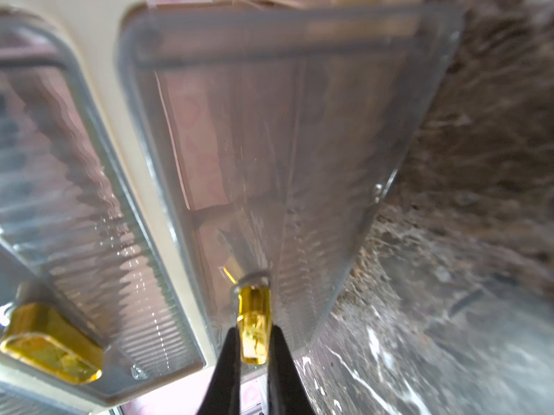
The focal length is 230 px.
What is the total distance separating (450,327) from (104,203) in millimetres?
117

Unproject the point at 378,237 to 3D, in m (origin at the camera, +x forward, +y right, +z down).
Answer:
(0.109, 0.044, 0.012)

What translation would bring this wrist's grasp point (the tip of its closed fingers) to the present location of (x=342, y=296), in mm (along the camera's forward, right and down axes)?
(53, 49, 0)

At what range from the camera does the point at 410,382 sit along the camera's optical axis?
111 mm

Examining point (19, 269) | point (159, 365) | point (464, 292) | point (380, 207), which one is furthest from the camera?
point (159, 365)

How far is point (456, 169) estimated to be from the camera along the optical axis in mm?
74

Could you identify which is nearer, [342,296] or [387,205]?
[387,205]

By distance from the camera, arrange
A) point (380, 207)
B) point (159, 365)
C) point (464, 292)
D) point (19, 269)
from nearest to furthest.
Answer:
point (19, 269) → point (464, 292) → point (380, 207) → point (159, 365)

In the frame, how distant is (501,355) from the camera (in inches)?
2.94

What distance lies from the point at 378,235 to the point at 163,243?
89 millimetres

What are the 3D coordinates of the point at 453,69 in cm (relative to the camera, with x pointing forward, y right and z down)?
(6.9, 4.7, -3.5)

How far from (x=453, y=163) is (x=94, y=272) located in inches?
4.57

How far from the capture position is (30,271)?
0.061m

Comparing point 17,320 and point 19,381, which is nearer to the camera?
point 17,320

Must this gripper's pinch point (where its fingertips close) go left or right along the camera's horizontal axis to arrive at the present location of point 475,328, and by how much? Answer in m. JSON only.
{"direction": "right", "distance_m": 0.071}

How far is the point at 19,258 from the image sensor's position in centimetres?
5.7

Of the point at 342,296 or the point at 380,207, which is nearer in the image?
the point at 380,207

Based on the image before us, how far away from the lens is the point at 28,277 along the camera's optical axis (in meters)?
0.062

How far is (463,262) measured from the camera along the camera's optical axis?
0.257 feet

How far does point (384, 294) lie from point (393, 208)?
4.1cm

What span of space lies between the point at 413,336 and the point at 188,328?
0.339 ft

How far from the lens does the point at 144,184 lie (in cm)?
5.8

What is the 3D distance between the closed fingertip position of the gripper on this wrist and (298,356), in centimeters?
11.3

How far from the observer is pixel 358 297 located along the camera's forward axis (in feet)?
0.437

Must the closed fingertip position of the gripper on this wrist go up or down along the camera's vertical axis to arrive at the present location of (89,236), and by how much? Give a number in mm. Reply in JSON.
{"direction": "up", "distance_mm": 43}

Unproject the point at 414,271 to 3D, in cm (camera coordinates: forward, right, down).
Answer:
(9.6, 5.2, 2.3)
